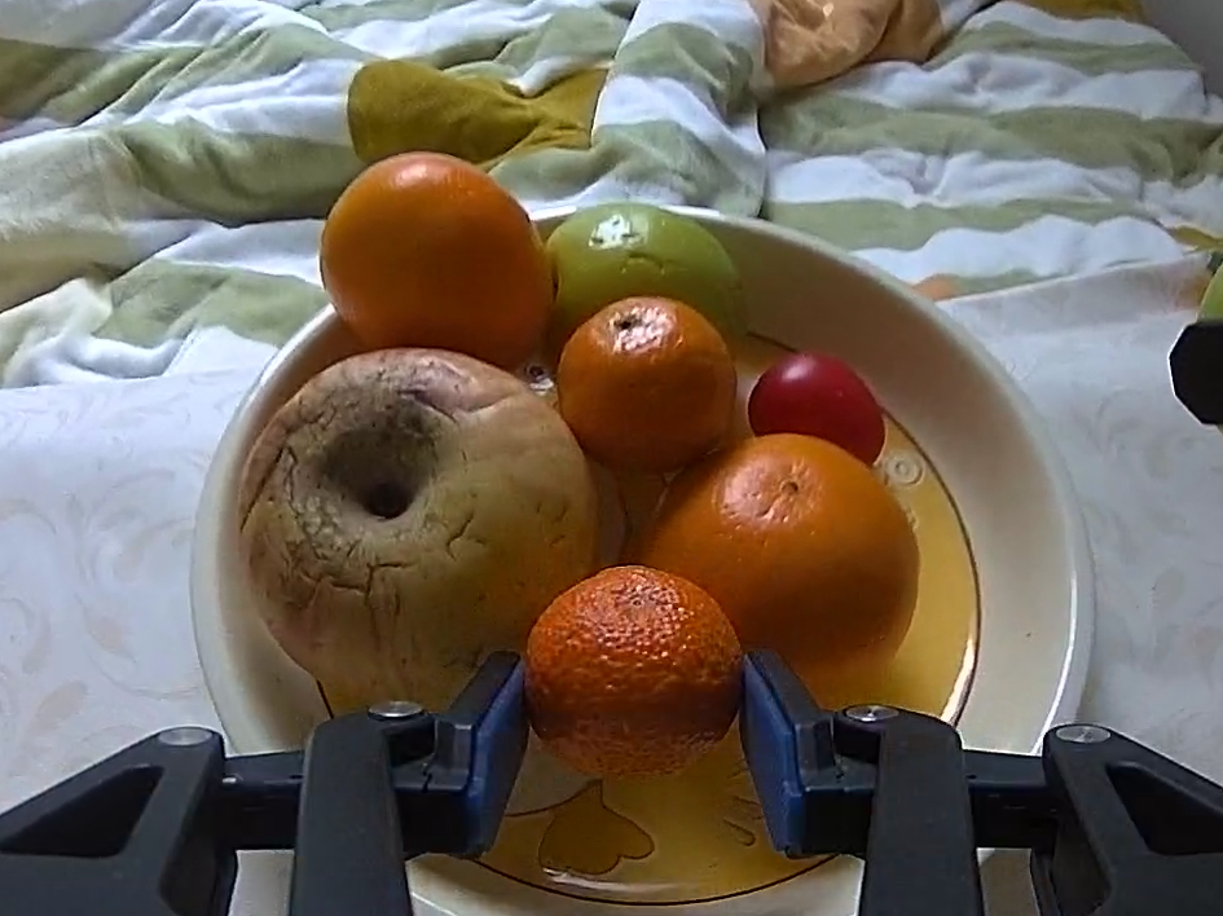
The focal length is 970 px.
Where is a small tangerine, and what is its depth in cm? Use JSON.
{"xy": [634, 669], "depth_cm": 13.2}
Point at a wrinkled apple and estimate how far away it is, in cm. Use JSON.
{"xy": [412, 516], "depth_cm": 16.4}
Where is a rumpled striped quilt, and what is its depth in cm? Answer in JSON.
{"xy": [509, 31], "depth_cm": 72.1}
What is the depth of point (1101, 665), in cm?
21.8
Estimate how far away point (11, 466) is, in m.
0.24
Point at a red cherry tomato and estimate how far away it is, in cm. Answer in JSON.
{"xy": [815, 406], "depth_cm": 22.6}
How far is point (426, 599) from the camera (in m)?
0.16
